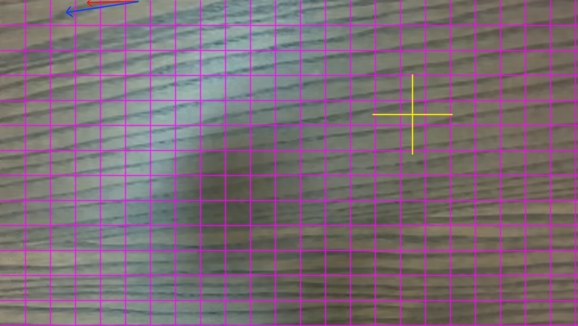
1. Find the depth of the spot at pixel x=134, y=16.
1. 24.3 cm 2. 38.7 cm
1.
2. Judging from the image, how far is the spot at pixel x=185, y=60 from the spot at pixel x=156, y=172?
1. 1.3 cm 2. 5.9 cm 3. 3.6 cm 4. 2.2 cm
2.
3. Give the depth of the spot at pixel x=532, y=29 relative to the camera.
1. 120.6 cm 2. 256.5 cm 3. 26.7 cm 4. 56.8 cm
3.
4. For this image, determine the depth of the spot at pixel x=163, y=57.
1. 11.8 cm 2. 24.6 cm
2.
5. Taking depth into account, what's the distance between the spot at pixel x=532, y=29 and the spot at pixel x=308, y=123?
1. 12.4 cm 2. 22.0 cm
1.
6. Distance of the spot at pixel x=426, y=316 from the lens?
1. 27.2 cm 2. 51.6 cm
1.
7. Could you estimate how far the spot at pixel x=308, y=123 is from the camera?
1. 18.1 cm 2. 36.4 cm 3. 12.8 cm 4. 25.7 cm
4.
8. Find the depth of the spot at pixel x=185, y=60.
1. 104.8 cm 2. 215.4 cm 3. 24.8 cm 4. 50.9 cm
3.
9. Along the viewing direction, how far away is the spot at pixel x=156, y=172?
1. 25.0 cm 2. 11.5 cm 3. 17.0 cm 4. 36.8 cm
1.
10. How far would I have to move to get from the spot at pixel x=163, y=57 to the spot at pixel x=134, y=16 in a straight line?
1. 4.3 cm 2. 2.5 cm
2.
